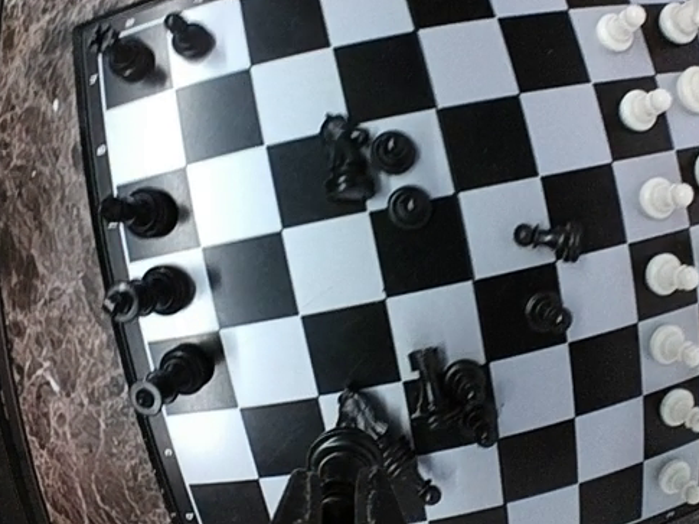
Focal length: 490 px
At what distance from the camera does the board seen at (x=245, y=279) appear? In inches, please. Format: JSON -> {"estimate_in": 7.0}
